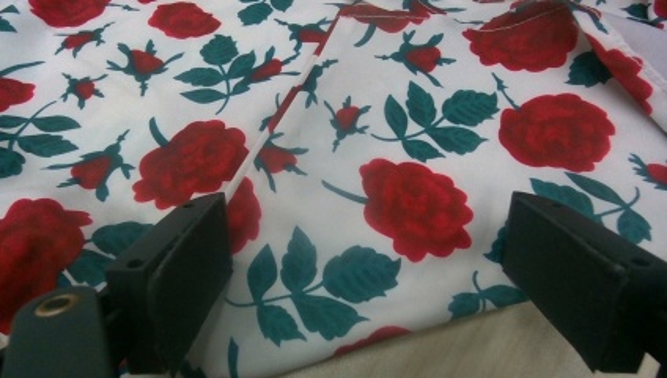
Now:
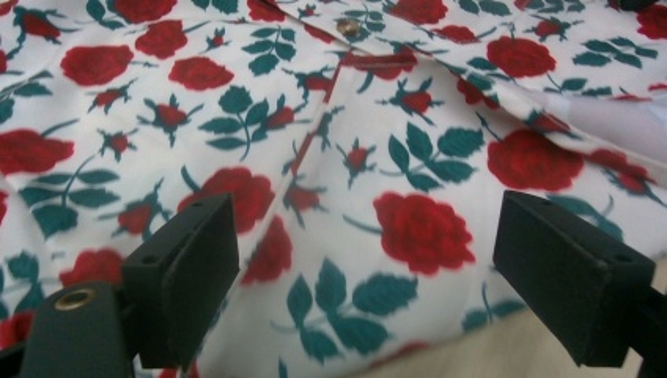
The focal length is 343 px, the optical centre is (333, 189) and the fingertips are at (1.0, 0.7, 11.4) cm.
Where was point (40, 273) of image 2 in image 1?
out of view
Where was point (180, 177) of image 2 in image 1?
[147, 129]
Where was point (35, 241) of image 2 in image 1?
out of view
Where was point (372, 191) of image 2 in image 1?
[359, 155]
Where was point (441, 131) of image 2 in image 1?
[448, 94]
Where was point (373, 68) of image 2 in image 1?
[375, 19]
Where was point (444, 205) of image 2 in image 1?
[442, 177]
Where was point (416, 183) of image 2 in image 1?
[412, 150]
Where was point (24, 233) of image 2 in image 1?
out of view
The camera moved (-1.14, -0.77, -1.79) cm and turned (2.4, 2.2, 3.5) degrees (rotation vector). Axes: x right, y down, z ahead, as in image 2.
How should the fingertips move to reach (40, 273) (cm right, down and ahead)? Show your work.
Same point in image 1: out of view, so can't triangulate
Estimated depth: about 10.8 cm
Right of the camera: about -9.4 cm
Down from the camera: about 2.7 cm
From the fingertips = (right, down, depth) - fingertips = (-9.4, 2.7, 10.8) - (1.0, 0.7, 11.4) = (-10.4, 2.0, -0.6) cm
Between the fingers? no
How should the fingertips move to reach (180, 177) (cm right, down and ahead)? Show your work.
Same point in image 1: (147, 129)
Lens distortion: small
Without the rotation = (147, 129) rotated by (-2.4, -2.2, -3.5) degrees = (128, 155)
Disparity in x = 128 - 180 = -52 px
Pixels from centre = 128 - 333 = -205 px
Depth = (focal length * move right - pixels from centre * move ahead) / disparity = (343 * (-1.14) - (-205) * (-1.79)) / (-52) = (-391.02 - 366.95) / (-52) = -757.97 / (-52) = 14.6 cm
Right of the camera = (x - centre x) * depth / focal length = (180 - 333) * 14.6 / 343 = -6.5 cm
Down from the camera = (y - centre y) * depth / focal length = (177 - 189) * 14.6 / 343 = -0.5 cm
From the fingertips = (right, down, depth) - fingertips = (-6.5, -0.5, 14.6) - (1.0, 0.7, 11.4) = (-7.5, -1.2, 3.2) cm
Between the fingers? no
